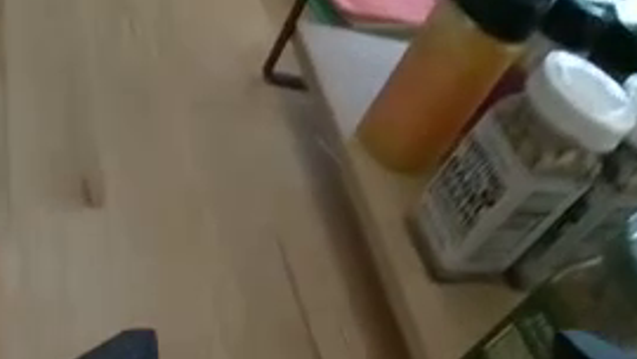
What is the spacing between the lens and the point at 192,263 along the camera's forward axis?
363mm

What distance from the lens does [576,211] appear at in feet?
1.163

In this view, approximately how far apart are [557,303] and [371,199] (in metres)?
0.131

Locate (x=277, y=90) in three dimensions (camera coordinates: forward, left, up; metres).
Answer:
(0.493, 0.027, 0.056)

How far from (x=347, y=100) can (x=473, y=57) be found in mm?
92

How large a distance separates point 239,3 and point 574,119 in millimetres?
302

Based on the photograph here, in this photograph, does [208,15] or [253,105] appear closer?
[253,105]

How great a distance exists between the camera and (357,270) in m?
0.411

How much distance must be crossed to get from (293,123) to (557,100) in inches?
7.90

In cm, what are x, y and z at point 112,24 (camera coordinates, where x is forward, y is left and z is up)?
(46.2, 12.4, 9.2)

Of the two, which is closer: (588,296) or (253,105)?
(588,296)

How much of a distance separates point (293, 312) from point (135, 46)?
0.636ft

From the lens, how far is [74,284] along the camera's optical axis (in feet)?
1.065

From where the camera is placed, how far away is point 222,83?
47.1 cm

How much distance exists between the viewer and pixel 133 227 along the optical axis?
362mm

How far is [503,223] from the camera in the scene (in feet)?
1.097

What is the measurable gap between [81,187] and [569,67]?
22.6cm

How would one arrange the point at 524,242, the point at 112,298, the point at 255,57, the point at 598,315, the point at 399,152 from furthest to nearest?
the point at 255,57 > the point at 399,152 > the point at 524,242 > the point at 112,298 > the point at 598,315

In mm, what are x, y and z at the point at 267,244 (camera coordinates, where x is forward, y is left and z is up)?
(395, 26, -34)

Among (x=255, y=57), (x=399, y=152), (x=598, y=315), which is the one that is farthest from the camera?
(x=255, y=57)

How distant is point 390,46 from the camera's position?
500mm

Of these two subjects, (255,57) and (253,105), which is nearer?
(253,105)

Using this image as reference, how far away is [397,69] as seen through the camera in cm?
39.2
